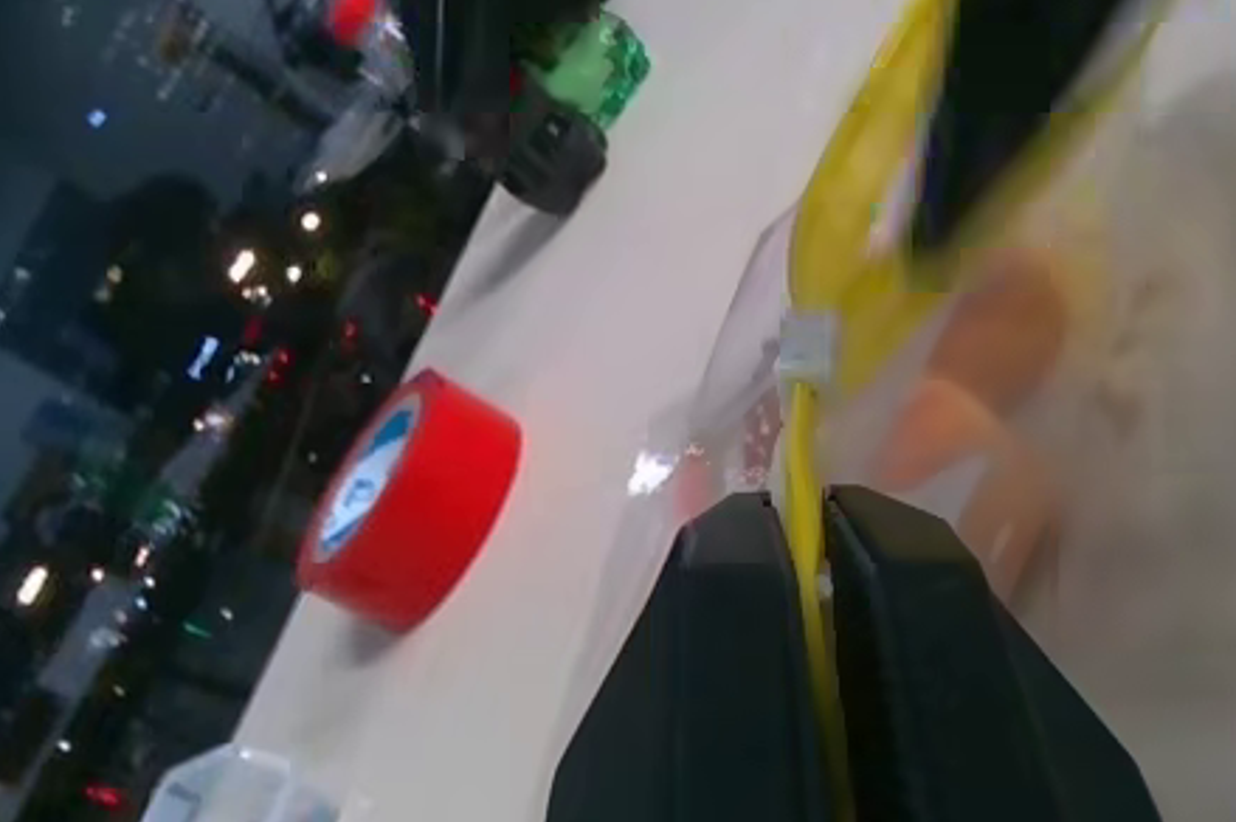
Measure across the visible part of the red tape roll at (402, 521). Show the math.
Real size ≈ 10.1 cm
Opposite edges: (354, 608), (473, 394)
Size in pixels = √((473 - 354)² + (608 - 394)²) = 245 px
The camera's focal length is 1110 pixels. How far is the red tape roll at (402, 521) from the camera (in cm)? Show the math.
Depth = focal length · real size / size in pixels = 1110 · 10.1 / 245 = 45.8 cm
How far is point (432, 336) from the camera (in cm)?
72.7
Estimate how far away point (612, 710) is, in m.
0.07
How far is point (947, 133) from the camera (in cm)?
9.5
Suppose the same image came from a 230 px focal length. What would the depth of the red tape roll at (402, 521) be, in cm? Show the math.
Depth = focal length · real size / size in pixels = 230 · 10.1 / 245 = 9.5 cm
